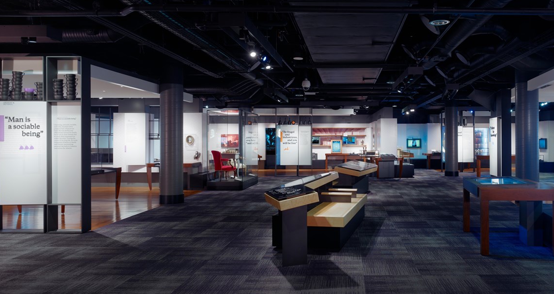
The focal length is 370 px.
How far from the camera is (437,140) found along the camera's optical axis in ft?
70.5

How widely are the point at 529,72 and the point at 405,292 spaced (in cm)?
733

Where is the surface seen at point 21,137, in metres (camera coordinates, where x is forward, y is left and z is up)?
(6.03, 4.21, 0.15)

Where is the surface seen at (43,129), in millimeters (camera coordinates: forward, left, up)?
(6022, 3841, 281)

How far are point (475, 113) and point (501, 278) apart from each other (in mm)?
18108

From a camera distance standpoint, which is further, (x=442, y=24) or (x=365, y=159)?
(x=365, y=159)

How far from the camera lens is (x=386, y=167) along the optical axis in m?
14.9

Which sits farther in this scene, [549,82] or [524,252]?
[549,82]

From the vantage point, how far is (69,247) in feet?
16.8

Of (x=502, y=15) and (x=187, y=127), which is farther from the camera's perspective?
(x=187, y=127)

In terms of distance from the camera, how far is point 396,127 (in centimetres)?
1891

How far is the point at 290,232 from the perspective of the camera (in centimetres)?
421

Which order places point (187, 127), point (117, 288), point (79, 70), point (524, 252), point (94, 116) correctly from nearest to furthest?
point (117, 288) → point (524, 252) → point (79, 70) → point (187, 127) → point (94, 116)

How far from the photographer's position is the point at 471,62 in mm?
8640

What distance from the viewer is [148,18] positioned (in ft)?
17.4

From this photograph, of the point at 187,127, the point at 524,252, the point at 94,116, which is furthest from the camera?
the point at 94,116

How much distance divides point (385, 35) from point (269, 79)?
5661 millimetres

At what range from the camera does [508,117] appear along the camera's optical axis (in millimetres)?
10577

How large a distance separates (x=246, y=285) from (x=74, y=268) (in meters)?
2.10

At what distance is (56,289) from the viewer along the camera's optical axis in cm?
360

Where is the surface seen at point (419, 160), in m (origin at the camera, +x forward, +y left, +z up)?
(21.22, -8.24, -0.79)

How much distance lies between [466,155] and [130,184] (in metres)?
16.4

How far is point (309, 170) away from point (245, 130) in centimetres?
768
